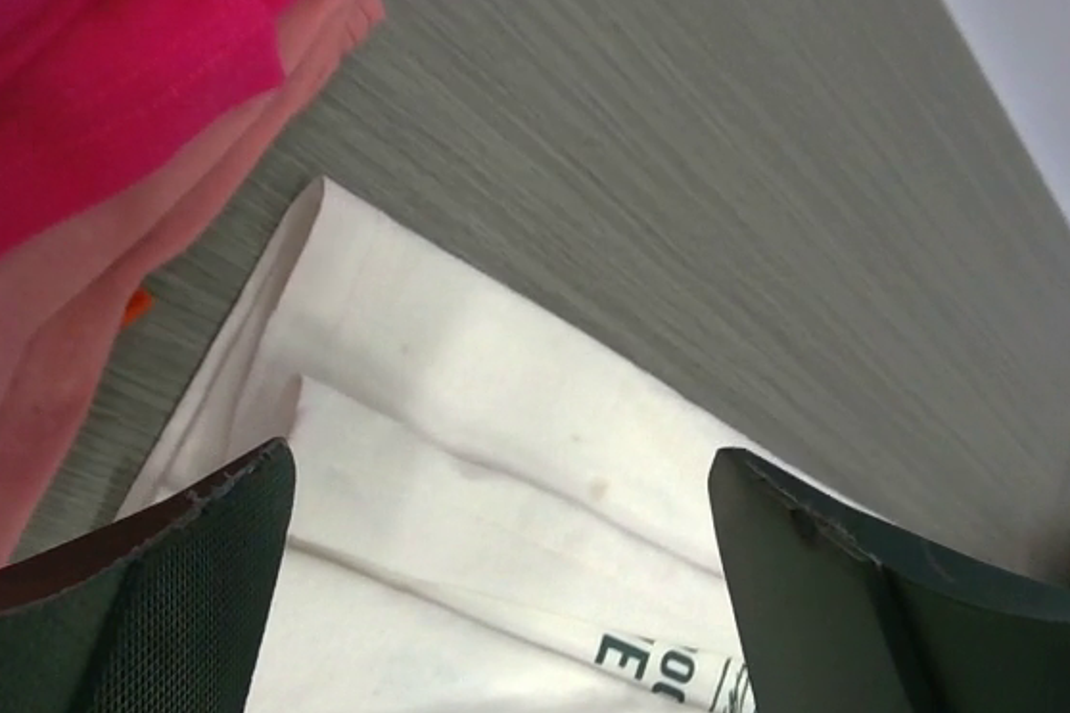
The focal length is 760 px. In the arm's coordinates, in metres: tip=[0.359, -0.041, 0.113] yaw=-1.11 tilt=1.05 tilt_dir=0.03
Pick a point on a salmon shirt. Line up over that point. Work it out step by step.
Salmon shirt: at (25, 422)
Spot straight below the gripper: (342, 440)
Offset right in the picture: about -0.077 m
Offset up in the picture: about 0.007 m
Picture right, in the arm's axes = (cos(yaw), sin(yaw)) = (cos(-1.11), sin(-1.11)) = (0.445, -0.896)
Picture up, in the arm's axes = (-sin(yaw), cos(yaw)) = (0.896, 0.445)
Move = offset right * picture right + offset up * picture up = -0.077 * (0.445, -0.896) + 0.007 * (0.896, 0.445) = (-0.028, 0.072) m
Target = tip + move = (0.359, -0.041) + (-0.028, 0.072) = (0.331, 0.031) m
Distance to move = sqrt((-0.028)^2 + 0.072^2) = 0.077 m
Lined up already (within 0.02 m)? 0.077 >= 0.02, so no
